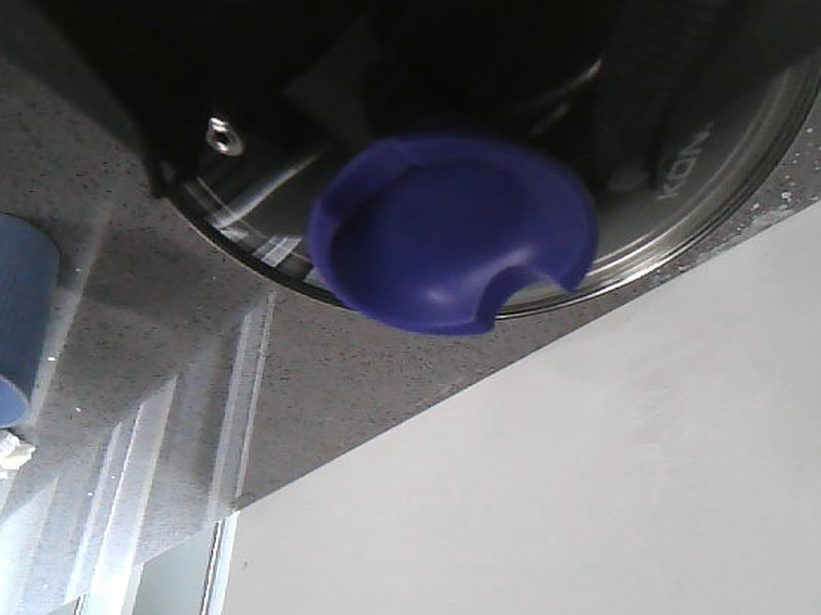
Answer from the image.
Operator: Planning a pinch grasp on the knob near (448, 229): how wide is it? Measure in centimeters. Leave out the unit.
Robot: 6.3
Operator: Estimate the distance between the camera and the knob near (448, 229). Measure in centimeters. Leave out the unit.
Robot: 17.1
